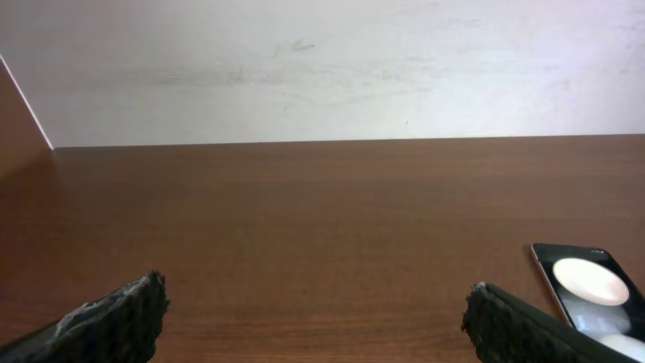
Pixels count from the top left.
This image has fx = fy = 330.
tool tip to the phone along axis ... 14.2 cm
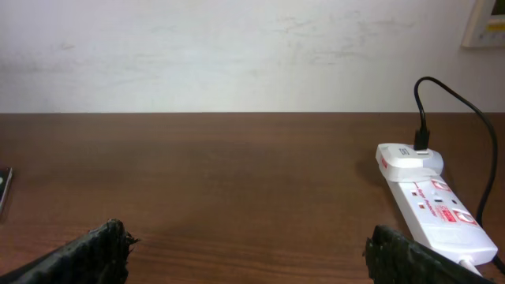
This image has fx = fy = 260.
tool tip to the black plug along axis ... 23.3 cm
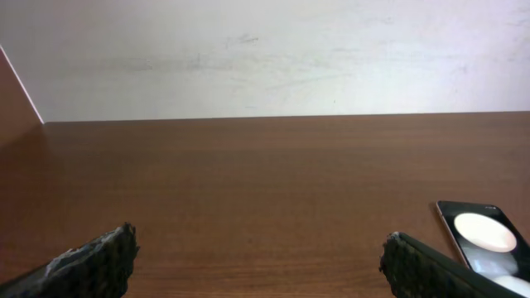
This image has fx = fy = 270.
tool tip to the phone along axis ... 14.0 cm
